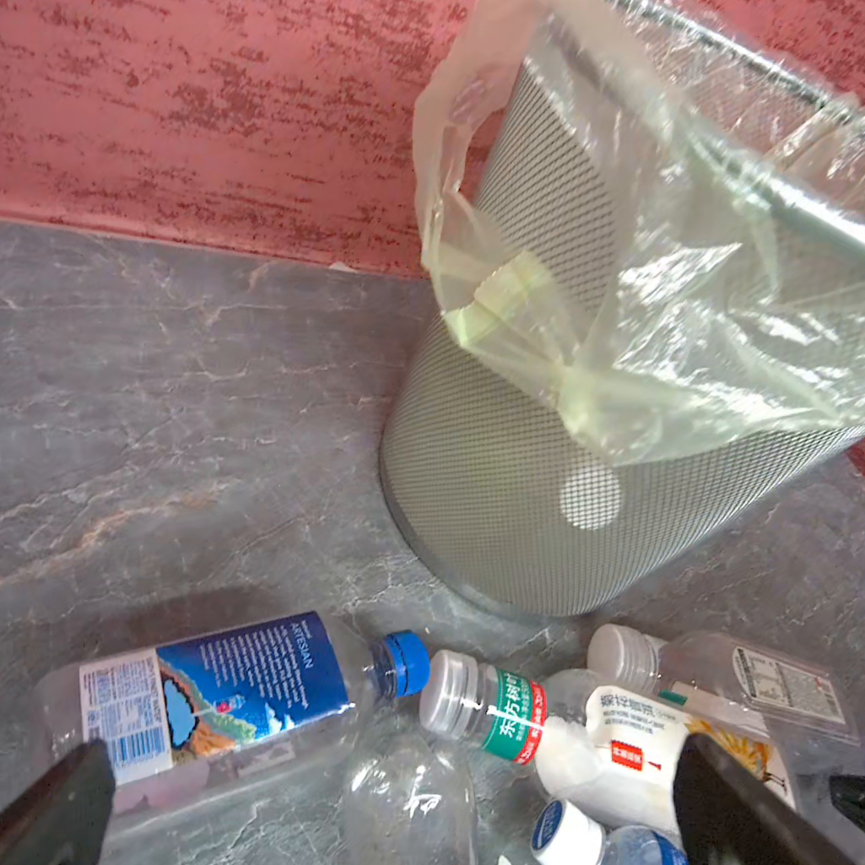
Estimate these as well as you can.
### Need the left-right offset of the blue-capped bottle @ column 221, row 710 wrt the fingertips. Report lengths in inches. Number only. Count right as positive.
-2.7

### Given the gripper's current pointing direction, how far ahead of the fingertips is the blue-capped bottle @ column 221, row 710, in inches? Number only.
4.1

